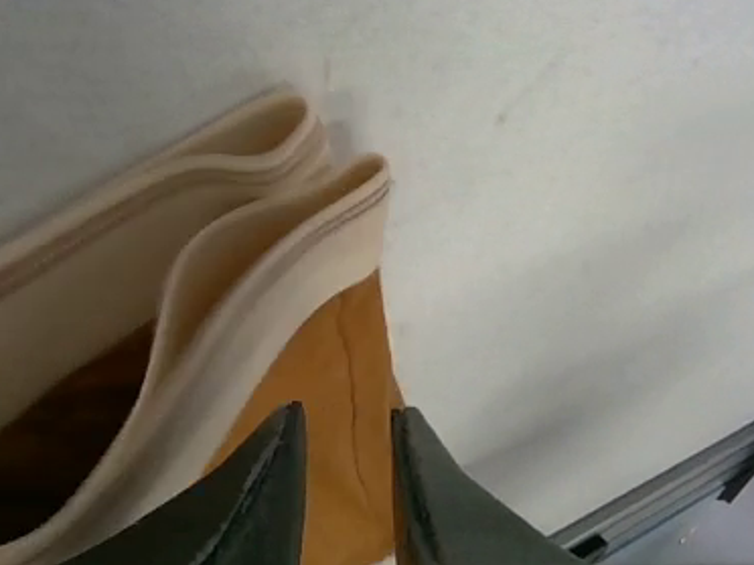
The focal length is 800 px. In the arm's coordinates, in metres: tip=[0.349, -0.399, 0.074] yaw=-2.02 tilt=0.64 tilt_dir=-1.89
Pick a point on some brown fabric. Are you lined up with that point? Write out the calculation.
Brown fabric: at (335, 367)
Going straight down, the gripper lands at: (289, 345)
Error right in the image ≈ 0.024 m
Error up in the image ≈ -0.044 m
Image right, in the arm's axes = (cos(yaw), sin(yaw)) = (cos(-2.02), sin(-2.02)) = (-0.434, -0.901)
Image up, in the arm's axes = (-sin(yaw), cos(yaw)) = (0.901, -0.434)
Move = error right · image right + error up · image up = 0.024 · (-0.434, -0.901) + (-0.044) · (0.901, -0.434) = (-0.050, -0.003) m
New position = tip + move = (0.349, -0.399) + (-0.050, -0.003) = (0.299, -0.402) m
Length of the move = √((-0.050)² + (-0.003)²) = 0.050 m
Lined up (within 0.02 m)? 0.050 ≥ 0.02, so no
